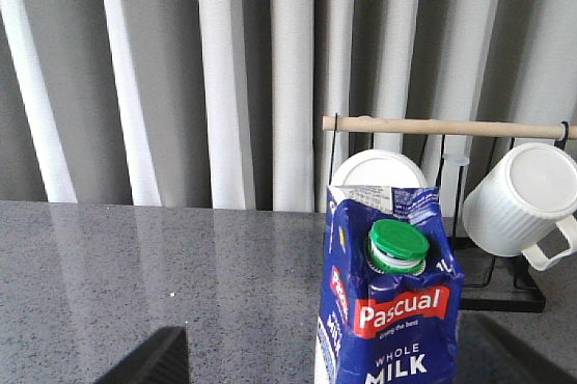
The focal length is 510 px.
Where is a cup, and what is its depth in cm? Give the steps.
Location: (531, 192)
Edges: (493, 170), (574, 252)
Size in pixels = sqrt((574 - 493)**2 + (252 - 170)**2) = 115 px
True size ~ 9.8 cm
Depth = focal length * true size / size in pixels = 510 * 9.8 / 115 = 43.5 cm
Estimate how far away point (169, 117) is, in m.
0.645
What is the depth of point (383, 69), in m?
0.604
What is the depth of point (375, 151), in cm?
43.8
